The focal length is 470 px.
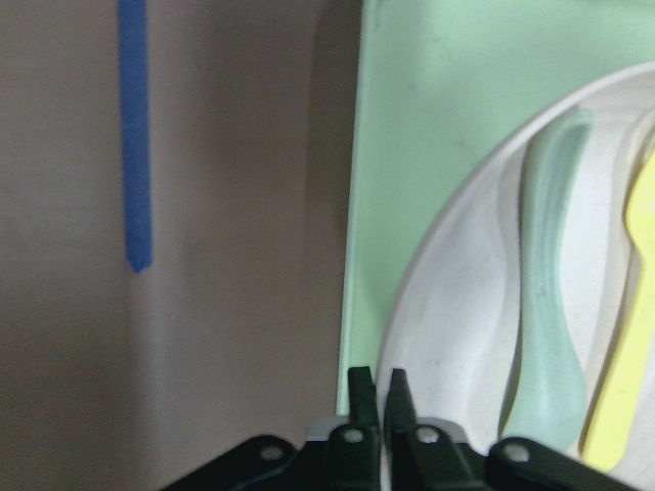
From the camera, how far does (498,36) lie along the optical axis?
19.9 cm

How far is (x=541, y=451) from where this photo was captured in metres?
0.106

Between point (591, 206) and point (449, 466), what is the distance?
0.404 feet

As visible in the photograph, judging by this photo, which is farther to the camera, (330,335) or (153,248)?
(330,335)

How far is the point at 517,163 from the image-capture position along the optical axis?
165 millimetres

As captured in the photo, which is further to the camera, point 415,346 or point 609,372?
point 609,372

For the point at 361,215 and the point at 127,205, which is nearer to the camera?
the point at 127,205

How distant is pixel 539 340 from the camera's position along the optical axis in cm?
18.1

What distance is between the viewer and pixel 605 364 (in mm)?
201

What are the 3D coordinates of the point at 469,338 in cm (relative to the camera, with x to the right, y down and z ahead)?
(5.1, 3.5, 17.6)

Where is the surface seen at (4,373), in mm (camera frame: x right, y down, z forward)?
(-120, 47, 173)

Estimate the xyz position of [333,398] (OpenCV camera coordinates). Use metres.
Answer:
(0.001, 0.071, 0.217)

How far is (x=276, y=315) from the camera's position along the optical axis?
19.8 cm

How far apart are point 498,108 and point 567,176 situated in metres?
0.045

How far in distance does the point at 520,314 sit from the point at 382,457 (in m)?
0.080

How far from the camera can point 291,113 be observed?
18.2 centimetres

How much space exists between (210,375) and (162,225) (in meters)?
0.066

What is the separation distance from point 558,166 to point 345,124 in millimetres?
81

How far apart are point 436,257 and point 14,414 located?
0.551ft

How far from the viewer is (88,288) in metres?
0.175

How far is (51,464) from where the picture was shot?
0.186 metres
